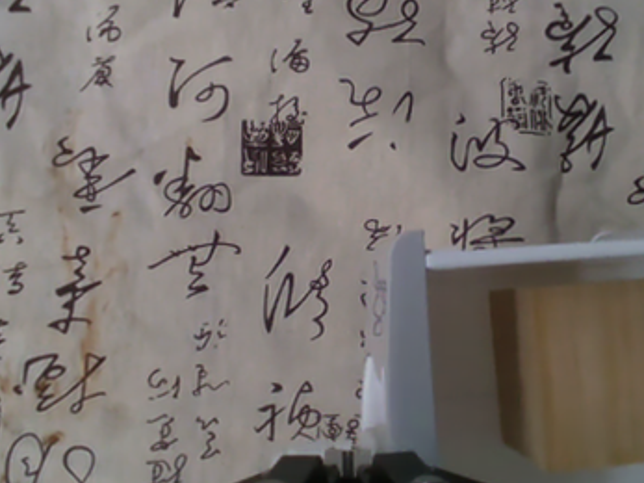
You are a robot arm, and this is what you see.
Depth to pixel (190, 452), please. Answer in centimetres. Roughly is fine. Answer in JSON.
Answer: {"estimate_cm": 42}
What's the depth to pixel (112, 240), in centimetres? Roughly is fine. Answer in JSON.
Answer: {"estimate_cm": 43}
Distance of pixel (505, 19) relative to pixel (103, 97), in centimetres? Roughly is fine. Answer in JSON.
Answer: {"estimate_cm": 21}
